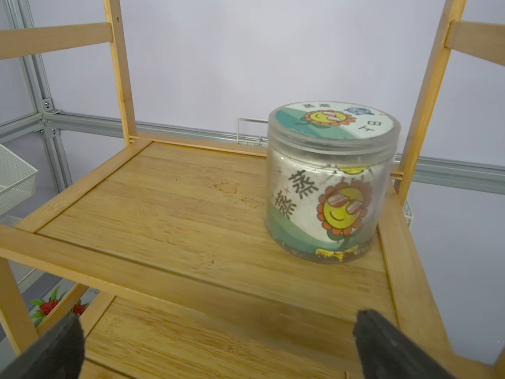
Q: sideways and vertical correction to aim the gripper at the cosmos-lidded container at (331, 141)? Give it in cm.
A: 6.4 centimetres right; 2.5 centimetres up
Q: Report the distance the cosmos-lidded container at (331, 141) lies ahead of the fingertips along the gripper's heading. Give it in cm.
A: Approx. 8.9 centimetres
